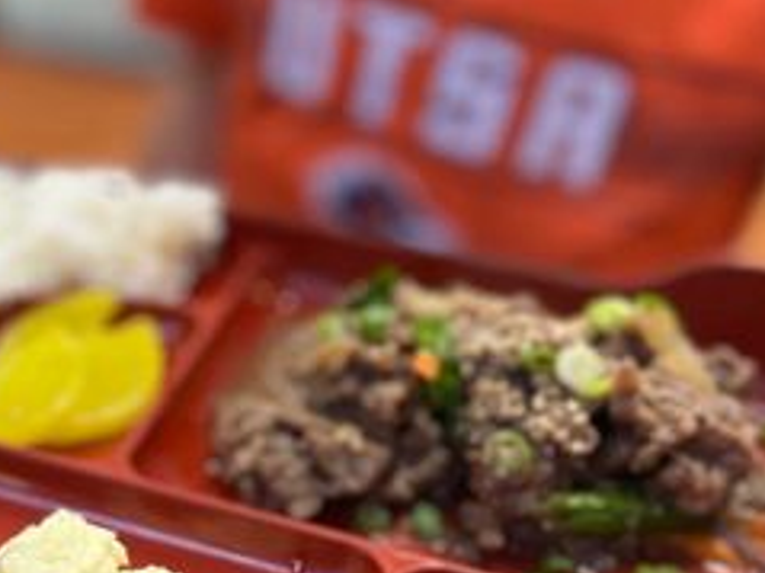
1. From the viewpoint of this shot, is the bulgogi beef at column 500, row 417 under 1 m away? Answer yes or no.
yes
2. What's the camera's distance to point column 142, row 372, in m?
about 0.46 m
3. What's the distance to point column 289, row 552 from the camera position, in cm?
about 40 cm
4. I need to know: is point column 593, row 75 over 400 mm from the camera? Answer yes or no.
yes
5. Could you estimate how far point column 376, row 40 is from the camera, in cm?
about 58 cm
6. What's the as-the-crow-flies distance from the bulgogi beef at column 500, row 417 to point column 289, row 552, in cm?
about 5 cm
